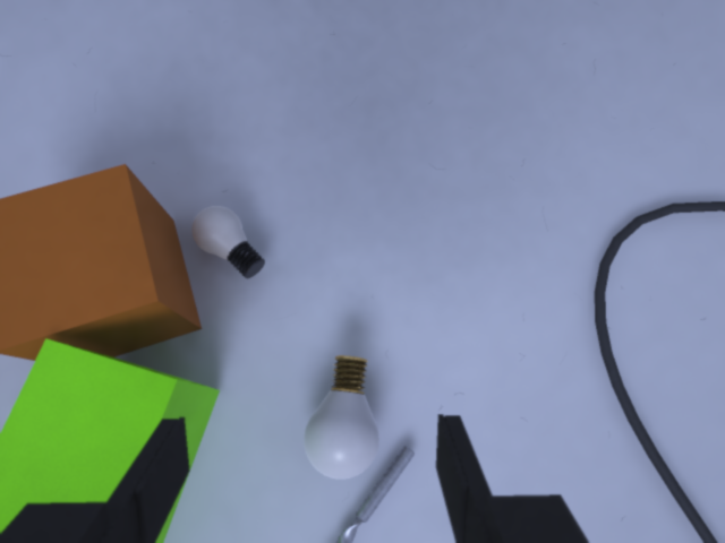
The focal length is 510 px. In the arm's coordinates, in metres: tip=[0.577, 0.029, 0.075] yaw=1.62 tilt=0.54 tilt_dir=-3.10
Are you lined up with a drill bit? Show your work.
Drill bit: at (377, 493)
Spot straight below the gripper: (321, 436)
Offset right in the picture: about 0.022 m
Offset up in the picture: about -0.022 m
Picture right, in the arm's axes = (cos(yaw), sin(yaw)) = (cos(1.62), sin(1.62)) = (-0.049, 0.999)
Picture up, in the arm's axes = (-sin(yaw), cos(yaw)) = (-0.999, -0.049)
Move = offset right * picture right + offset up * picture up = 0.022 * (-0.049, 0.999) + (-0.022) * (-0.999, -0.049) = (0.021, 0.023) m
New position = tip + move = (0.577, 0.029) + (0.021, 0.023) = (0.598, 0.052) m
Distance to move = sqrt(0.021^2 + 0.023^2) = 0.031 m
Lined up (within 0.02 m)? 0.031 >= 0.02, so no
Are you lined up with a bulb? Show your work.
Bulb: at (343, 424)
Spot straight below the gripper: (321, 436)
Offset right in the picture: about 0.008 m
Offset up in the picture: about 0.005 m
Picture right, in the arm's axes = (cos(yaw), sin(yaw)) = (cos(1.62), sin(1.62)) = (-0.049, 0.999)
Picture up, in the arm's axes = (-sin(yaw), cos(yaw)) = (-0.999, -0.049)
Move = offset right * picture right + offset up * picture up = 0.008 * (-0.049, 0.999) + 0.005 * (-0.999, -0.049) = (-0.005, 0.008) m
New position = tip + move = (0.577, 0.029) + (-0.005, 0.008) = (0.572, 0.037) m
Distance to move = sqrt((-0.005)^2 + 0.008^2) = 0.009 m
Lined up (within 0.02 m)? 0.009 < 0.02, so yes
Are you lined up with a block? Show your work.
Block: at (88, 427)
Spot straight below the gripper: (321, 436)
Offset right in the picture: about -0.070 m
Offset up in the picture: about 0.004 m
Picture right, in the arm's axes = (cos(yaw), sin(yaw)) = (cos(1.62), sin(1.62)) = (-0.049, 0.999)
Picture up, in the arm's axes = (-sin(yaw), cos(yaw)) = (-0.999, -0.049)
Move = offset right * picture right + offset up * picture up = -0.070 * (-0.049, 0.999) + 0.004 * (-0.999, -0.049) = (-0.001, -0.070) m
New position = tip + move = (0.577, 0.029) + (-0.001, -0.070) = (0.576, -0.041) m
Distance to move = sqrt((-0.001)^2 + (-0.070)^2) = 0.070 m
Lined up (within 0.02 m)? 0.070 >= 0.02, so no
